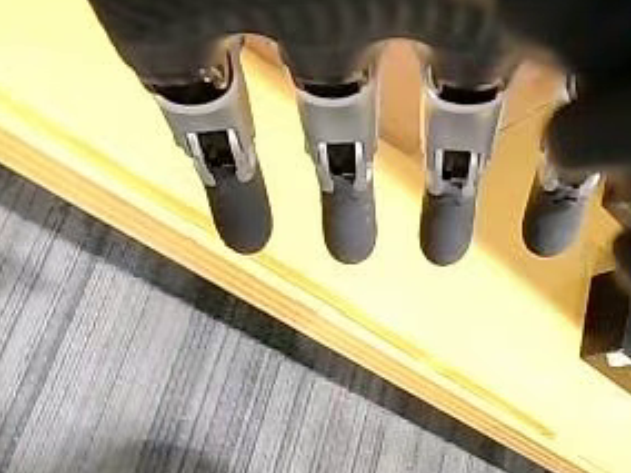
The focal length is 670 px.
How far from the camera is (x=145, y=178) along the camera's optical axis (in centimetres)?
46.1

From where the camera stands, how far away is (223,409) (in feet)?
1.98

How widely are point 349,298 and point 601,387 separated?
0.32m

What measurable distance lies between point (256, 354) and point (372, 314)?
162 mm

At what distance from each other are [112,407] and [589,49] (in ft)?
1.81

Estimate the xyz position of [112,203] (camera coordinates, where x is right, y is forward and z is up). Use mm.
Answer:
(-135, 477, 19)

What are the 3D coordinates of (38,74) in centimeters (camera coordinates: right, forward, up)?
(-16.1, 44.0, 9.1)

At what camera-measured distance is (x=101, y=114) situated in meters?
0.45

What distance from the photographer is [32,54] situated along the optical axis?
17.35 inches

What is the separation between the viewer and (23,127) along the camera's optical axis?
1.431 ft

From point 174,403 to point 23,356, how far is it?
124 mm

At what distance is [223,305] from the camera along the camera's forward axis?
2.080ft

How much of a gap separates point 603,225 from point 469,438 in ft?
0.95

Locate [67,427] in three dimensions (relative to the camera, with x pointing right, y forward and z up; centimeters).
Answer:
(-19.4, 52.8, -15.1)

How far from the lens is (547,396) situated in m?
0.60

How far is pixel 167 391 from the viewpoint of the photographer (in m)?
0.58

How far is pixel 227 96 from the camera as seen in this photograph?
125 mm
